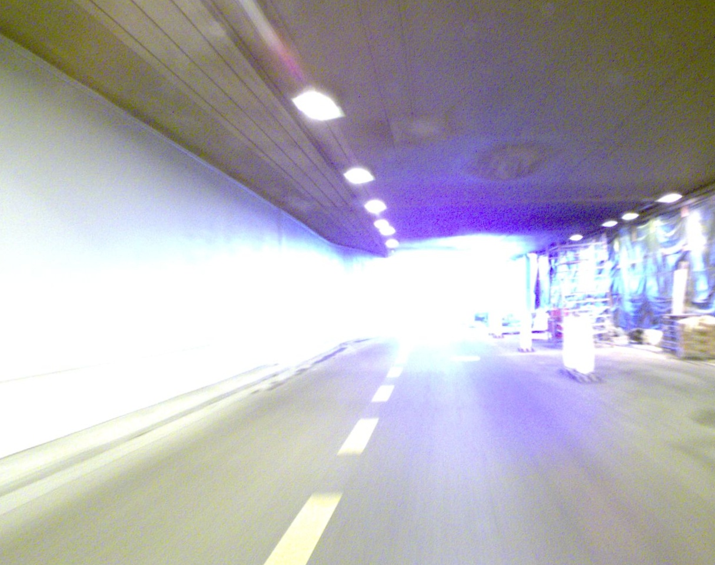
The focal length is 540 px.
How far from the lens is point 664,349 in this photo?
13.4 metres

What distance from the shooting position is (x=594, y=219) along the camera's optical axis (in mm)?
18202

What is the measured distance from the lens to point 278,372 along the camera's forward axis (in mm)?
13258

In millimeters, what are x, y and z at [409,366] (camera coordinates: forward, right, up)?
(14164, 1464, -2243)

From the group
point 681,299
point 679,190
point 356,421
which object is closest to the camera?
point 356,421

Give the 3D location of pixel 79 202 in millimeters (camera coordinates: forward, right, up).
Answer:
(7400, -3341, 970)

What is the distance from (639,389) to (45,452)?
8692 millimetres

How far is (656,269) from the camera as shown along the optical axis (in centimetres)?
1602

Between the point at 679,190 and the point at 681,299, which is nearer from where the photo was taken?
the point at 679,190

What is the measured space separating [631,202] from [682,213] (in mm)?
1484

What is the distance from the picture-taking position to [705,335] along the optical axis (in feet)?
35.9

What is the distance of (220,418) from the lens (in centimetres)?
871

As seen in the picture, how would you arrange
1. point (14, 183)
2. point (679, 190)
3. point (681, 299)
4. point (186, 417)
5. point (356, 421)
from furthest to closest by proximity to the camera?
point (681, 299)
point (679, 190)
point (186, 417)
point (356, 421)
point (14, 183)

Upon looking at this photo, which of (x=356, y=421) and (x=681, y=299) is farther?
(x=681, y=299)

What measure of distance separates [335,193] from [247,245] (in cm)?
239

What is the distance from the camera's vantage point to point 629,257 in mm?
18511

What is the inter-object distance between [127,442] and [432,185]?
818 centimetres

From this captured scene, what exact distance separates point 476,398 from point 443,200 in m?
6.82

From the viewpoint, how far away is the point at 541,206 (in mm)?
15482

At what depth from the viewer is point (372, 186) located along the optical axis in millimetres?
12436

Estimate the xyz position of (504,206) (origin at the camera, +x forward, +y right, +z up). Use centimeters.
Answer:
(1529, 437, 224)

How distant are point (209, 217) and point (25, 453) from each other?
5.79 meters

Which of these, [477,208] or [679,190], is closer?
[679,190]
